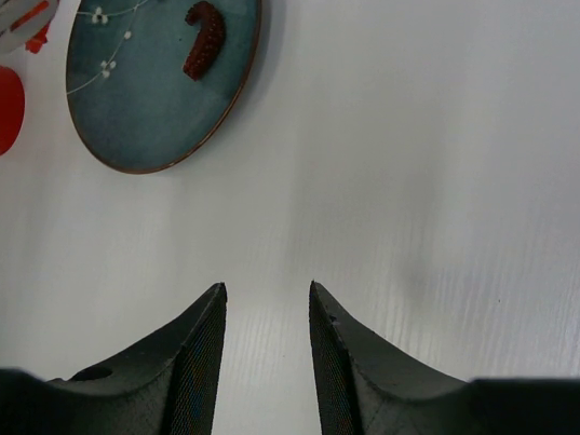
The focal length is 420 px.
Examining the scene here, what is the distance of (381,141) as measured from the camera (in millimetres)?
272

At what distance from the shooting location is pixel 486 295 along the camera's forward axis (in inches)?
9.39

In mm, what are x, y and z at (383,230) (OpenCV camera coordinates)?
(59, 8, 267)

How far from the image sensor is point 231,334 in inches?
12.34

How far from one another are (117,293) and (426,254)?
268 millimetres

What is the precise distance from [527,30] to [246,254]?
0.22 metres

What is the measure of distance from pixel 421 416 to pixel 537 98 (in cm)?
24.0

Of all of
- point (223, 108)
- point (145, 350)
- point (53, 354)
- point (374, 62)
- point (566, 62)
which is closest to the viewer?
point (145, 350)

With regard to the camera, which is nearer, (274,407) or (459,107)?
(459,107)

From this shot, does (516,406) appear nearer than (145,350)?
Yes

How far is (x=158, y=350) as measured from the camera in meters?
0.09

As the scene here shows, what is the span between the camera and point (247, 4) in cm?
30.3

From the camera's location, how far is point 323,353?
105 millimetres

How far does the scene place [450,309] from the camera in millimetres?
246

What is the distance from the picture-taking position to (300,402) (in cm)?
28.5

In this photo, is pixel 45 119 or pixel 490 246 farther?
pixel 45 119

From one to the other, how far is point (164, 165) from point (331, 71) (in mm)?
140

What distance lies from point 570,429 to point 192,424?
7.1 cm

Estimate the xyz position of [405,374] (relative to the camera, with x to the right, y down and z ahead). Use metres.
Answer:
(0.020, 0.028, 0.074)

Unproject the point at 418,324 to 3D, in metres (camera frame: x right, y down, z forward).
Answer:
(0.077, 0.064, 0.254)

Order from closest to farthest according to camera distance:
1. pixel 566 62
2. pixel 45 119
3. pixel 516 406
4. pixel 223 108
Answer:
pixel 516 406
pixel 566 62
pixel 223 108
pixel 45 119

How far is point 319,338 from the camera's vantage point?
0.12m

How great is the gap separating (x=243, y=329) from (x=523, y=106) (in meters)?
0.23
